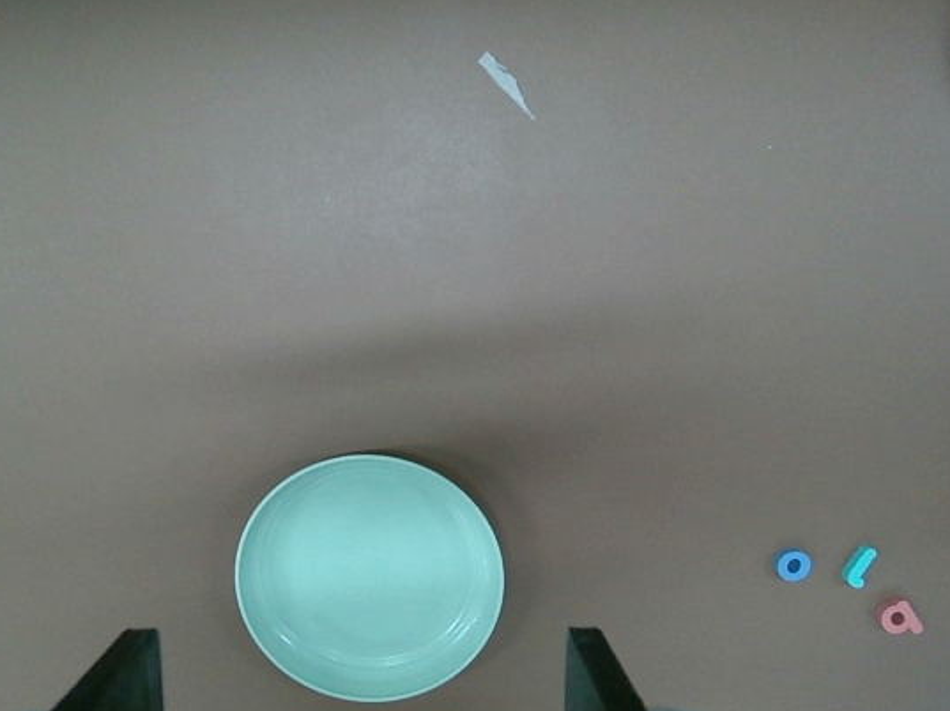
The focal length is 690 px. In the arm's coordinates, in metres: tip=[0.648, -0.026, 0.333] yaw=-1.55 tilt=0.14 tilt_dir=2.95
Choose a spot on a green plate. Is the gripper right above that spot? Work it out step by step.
Green plate: pixel (370, 581)
Where the gripper would land: (408, 364)
Offset right in the picture ≈ -0.031 m
Offset up in the picture ≈ -0.167 m
Picture right, in the arm's axes = (cos(yaw), sin(yaw)) = (cos(-1.55), sin(-1.55)) = (0.021, -1.000)
Picture up, in the arm's axes = (-sin(yaw), cos(yaw)) = (1.000, 0.021)
Move = offset right × picture right + offset up × picture up = -0.031 × (0.021, -1.000) + (-0.167) × (1.000, 0.021) = (-0.168, 0.027) m
Target = tip + move = (0.648, -0.026) + (-0.168, 0.027) = (0.480, 0.001) m
Distance to move = √((-0.168)² + 0.027²) = 0.170 m
Lined up (within 0.02 m)? 0.170 ≥ 0.02, so no
